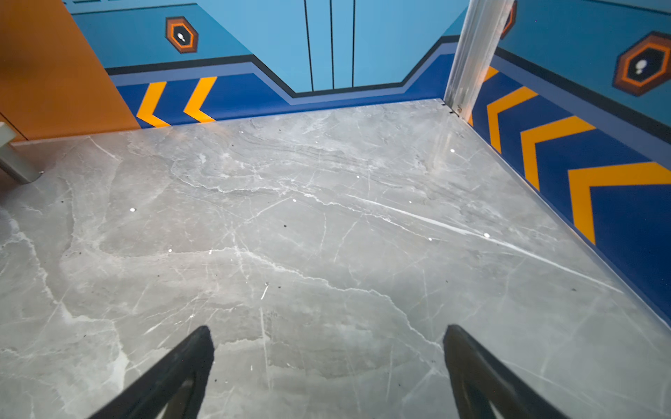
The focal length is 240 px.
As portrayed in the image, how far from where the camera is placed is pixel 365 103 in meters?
0.449

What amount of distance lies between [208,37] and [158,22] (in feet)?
0.216

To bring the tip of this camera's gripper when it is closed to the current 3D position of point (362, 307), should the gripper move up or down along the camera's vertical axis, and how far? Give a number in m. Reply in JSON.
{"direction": "down", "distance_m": 0.025}

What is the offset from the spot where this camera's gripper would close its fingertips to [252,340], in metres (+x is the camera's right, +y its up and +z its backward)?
(-0.053, -0.043, -0.077)

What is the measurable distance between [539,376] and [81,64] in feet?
2.073

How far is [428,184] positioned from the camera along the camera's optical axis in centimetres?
27.1

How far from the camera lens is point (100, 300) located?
197mm

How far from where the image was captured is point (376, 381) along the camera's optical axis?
152 millimetres

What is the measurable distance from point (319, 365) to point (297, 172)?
7.77 inches

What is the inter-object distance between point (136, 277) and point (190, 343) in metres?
0.177

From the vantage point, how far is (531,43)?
1.005 ft

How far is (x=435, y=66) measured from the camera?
0.417 m

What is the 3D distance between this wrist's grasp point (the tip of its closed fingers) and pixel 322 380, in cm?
8.3

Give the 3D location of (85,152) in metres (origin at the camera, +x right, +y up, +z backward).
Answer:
(-0.365, 0.072, -0.355)

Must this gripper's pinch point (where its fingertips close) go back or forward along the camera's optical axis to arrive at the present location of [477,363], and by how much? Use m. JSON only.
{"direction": "back", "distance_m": 0.021}

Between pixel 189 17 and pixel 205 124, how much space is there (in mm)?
139

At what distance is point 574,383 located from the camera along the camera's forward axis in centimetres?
14.6

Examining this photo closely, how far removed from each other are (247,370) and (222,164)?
0.777ft

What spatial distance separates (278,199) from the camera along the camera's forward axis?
266 mm

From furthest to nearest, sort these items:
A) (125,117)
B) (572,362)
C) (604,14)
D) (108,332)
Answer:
1. (125,117)
2. (604,14)
3. (108,332)
4. (572,362)

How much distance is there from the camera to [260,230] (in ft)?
0.780

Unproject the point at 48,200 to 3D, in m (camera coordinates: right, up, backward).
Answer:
(-0.337, 0.002, -0.284)

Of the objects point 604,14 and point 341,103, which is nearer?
point 604,14

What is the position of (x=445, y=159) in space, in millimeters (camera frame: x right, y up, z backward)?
(150, 52, -299)

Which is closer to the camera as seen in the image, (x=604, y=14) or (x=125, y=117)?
(x=604, y=14)

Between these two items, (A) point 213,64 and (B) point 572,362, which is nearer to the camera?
(B) point 572,362

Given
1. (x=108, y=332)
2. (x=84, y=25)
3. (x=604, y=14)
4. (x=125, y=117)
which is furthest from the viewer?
(x=125, y=117)
